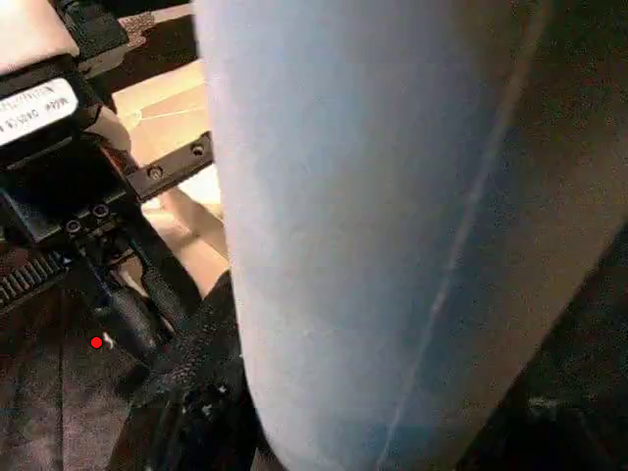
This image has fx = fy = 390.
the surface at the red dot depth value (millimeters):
243
